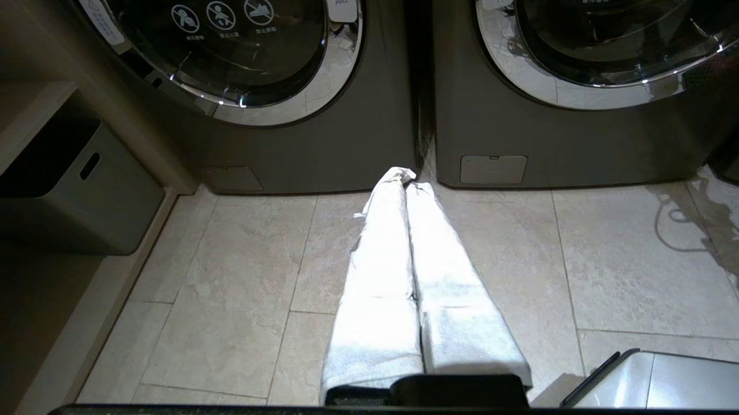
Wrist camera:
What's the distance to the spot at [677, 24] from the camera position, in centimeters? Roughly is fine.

67

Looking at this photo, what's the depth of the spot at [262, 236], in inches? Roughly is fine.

44

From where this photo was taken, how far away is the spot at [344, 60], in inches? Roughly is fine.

30

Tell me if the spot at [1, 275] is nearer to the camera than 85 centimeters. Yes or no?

no

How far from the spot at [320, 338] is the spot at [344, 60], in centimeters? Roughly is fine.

64

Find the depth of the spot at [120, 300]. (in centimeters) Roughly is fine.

104

